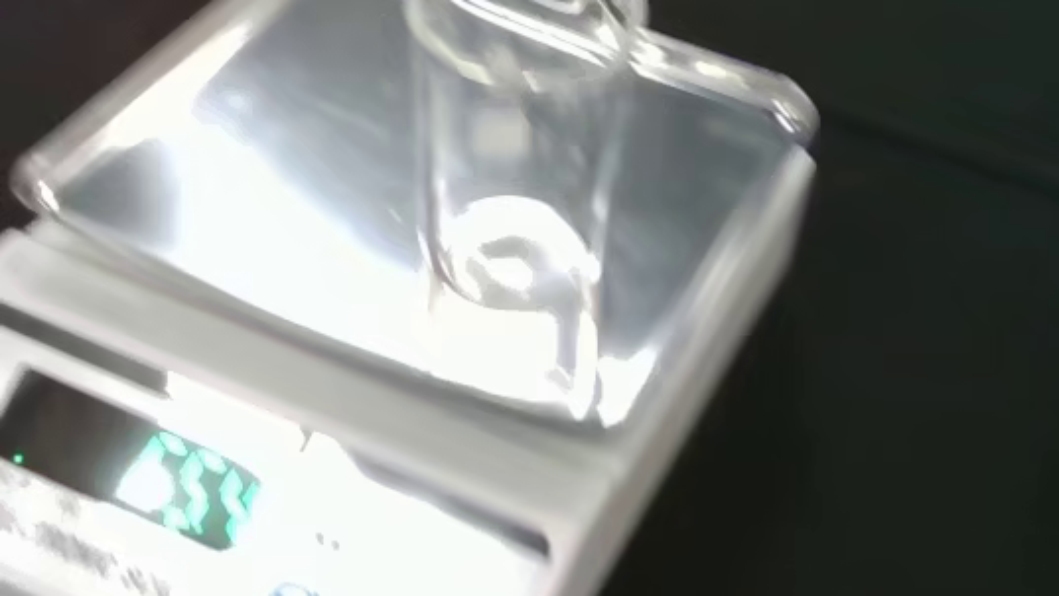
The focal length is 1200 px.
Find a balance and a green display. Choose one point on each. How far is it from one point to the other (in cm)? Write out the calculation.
Balance: at (352, 539), depth ≈ 30.5 cm
Green display: at (71, 439), depth ≈ 31.9 cm
Difference across the image ≈ 8.0 cm
Depth difference = 31.9 − 30.5 = 1.4 cm
Straight-line distance = √(difference across the image² + depth difference²) = √(8.0² + 1.4²) = 8.1 cm
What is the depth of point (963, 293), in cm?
44.8
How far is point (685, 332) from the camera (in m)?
0.32
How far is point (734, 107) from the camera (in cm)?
38.2
